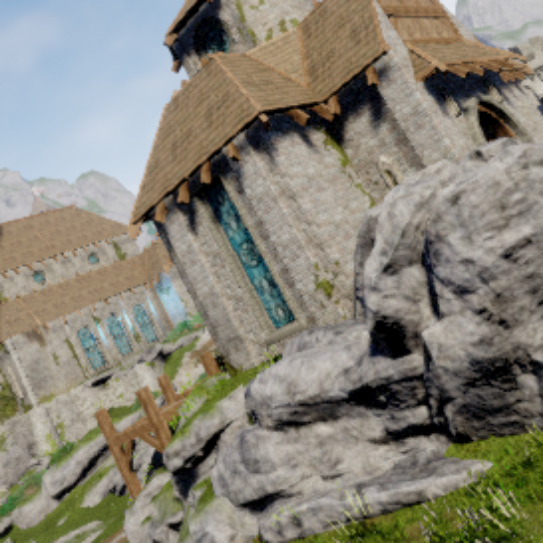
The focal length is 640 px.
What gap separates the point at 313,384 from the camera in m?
15.0

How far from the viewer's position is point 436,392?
1351 cm

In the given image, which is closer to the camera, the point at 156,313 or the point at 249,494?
the point at 249,494

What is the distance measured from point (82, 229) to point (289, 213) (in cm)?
4968

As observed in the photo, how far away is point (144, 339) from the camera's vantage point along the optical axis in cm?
5846

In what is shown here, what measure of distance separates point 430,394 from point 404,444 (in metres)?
1.66

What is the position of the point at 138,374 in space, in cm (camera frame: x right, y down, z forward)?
(-1061, 780, 5114)

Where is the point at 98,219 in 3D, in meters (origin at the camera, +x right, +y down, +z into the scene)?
(-18.11, -5.58, 65.07)

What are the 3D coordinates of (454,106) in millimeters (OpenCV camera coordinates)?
(5216, -4809, 18106)

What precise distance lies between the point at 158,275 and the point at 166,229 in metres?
39.6

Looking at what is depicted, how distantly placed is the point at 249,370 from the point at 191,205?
5282mm

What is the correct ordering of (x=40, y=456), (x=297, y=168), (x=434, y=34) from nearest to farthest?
(x=297, y=168)
(x=434, y=34)
(x=40, y=456)

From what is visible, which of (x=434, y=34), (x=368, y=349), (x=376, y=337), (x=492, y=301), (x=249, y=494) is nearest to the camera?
(x=492, y=301)

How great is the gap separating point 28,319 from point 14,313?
1288 millimetres

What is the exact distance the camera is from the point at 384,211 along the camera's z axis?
547 inches

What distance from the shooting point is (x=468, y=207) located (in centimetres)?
1165

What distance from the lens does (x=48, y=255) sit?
5813 cm

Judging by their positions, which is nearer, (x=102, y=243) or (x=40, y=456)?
(x=40, y=456)

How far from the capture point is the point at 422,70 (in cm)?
1713

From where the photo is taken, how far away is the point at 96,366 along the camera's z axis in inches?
2151

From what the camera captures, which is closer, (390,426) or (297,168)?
(390,426)

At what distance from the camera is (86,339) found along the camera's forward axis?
5493 cm

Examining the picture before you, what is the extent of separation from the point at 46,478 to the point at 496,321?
35167mm
